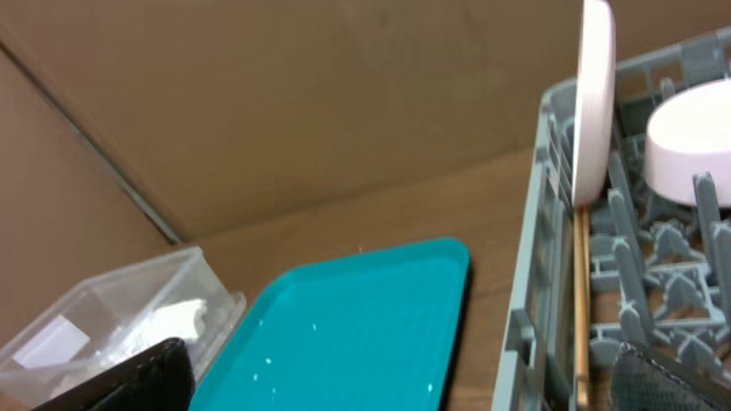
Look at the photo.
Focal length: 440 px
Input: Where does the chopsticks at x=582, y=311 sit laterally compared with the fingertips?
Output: 127 millimetres to the right
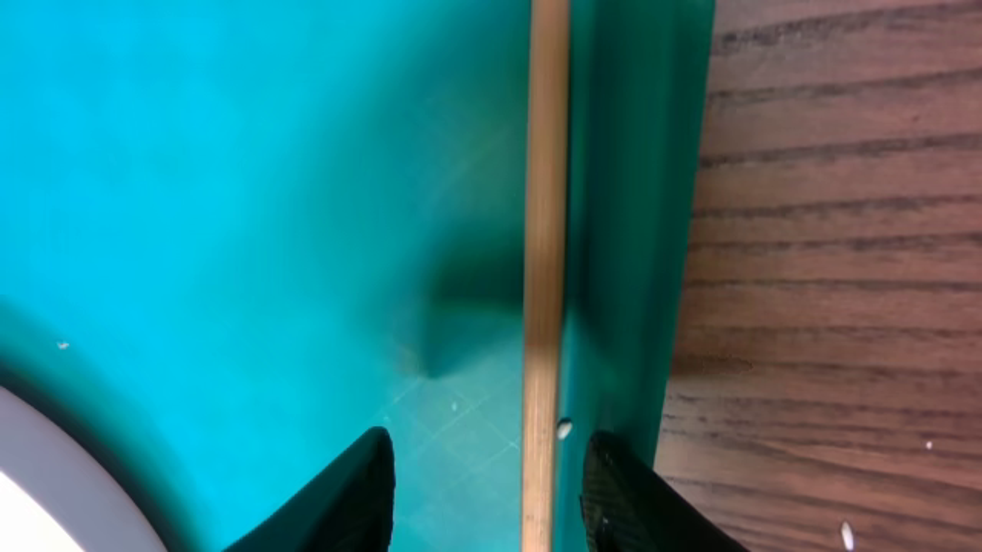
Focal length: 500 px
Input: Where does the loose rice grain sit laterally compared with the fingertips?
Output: 17 millimetres to the right
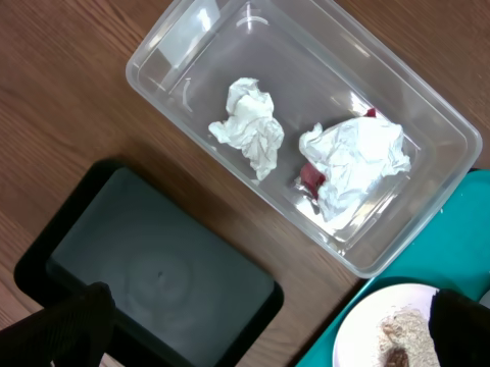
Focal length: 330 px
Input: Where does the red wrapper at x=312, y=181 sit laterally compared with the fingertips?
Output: 45 millimetres to the right
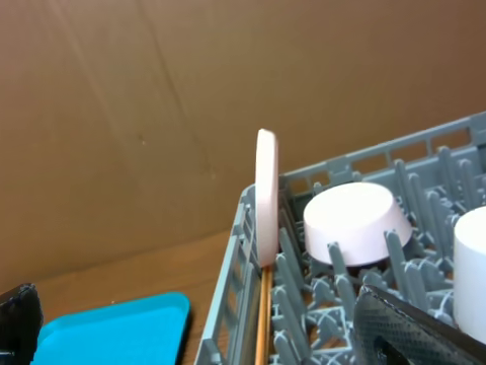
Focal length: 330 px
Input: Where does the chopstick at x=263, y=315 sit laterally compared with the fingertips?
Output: 72 millimetres to the right
